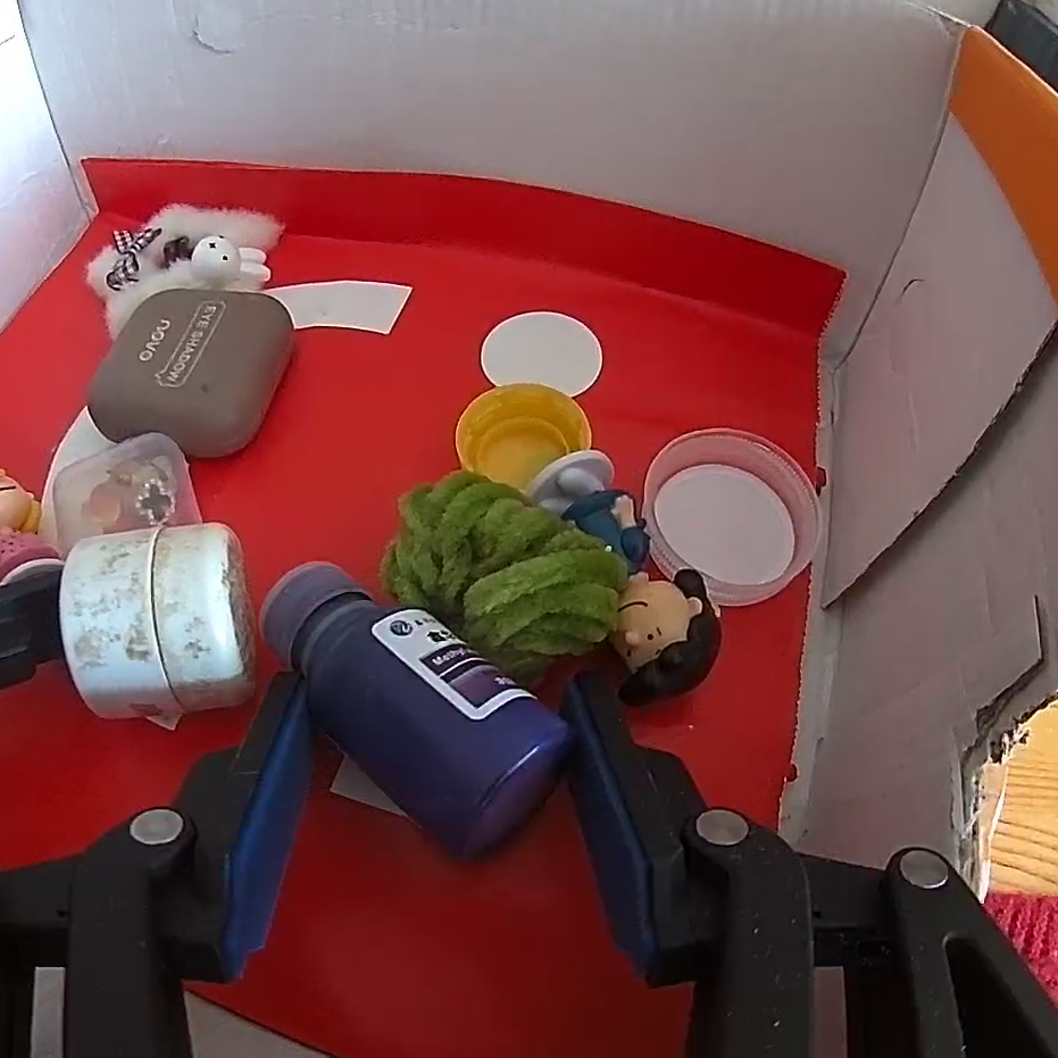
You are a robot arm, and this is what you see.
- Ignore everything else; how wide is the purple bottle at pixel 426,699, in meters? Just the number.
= 0.026
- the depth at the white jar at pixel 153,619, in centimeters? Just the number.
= 11.1
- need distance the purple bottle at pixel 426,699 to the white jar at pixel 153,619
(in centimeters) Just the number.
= 4.8
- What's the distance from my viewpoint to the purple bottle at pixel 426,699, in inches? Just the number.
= 4.0
